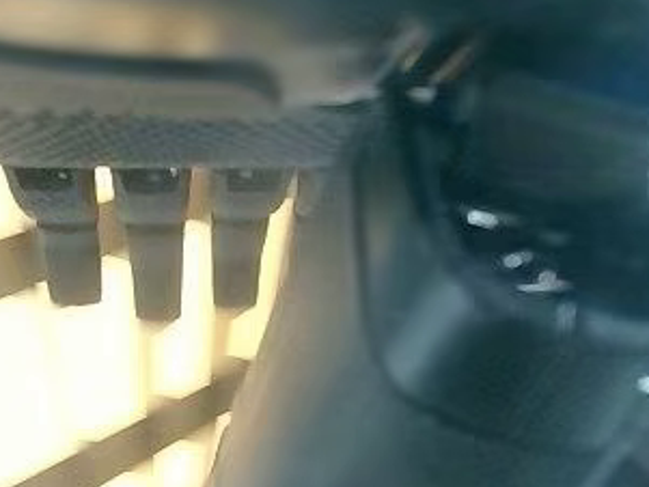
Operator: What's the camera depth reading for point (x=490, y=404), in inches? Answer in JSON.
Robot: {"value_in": 2.2}
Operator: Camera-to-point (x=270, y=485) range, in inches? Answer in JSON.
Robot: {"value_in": 2.8}
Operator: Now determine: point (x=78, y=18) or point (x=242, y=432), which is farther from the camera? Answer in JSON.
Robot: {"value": "point (x=242, y=432)"}
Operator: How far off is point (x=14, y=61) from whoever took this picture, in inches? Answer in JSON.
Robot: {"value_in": 2.2}
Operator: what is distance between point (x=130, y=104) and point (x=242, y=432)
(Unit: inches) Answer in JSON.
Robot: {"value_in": 1.6}
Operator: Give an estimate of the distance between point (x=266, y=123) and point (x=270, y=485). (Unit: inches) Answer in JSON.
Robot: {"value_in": 1.6}
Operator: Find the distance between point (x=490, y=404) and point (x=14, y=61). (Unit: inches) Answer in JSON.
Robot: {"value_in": 1.9}
